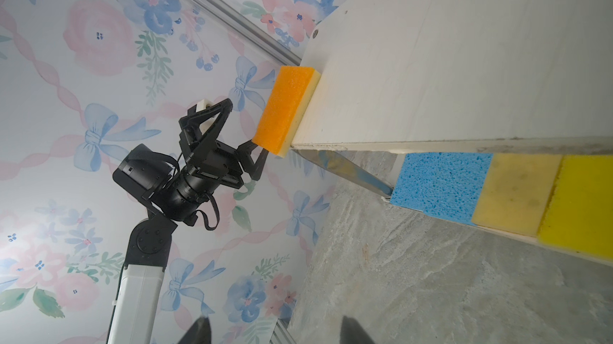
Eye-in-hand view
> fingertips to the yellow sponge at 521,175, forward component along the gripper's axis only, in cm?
22.6 centimetres or so.
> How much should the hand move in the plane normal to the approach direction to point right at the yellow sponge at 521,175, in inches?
Move 12.9 inches right and 1.3 inches down.
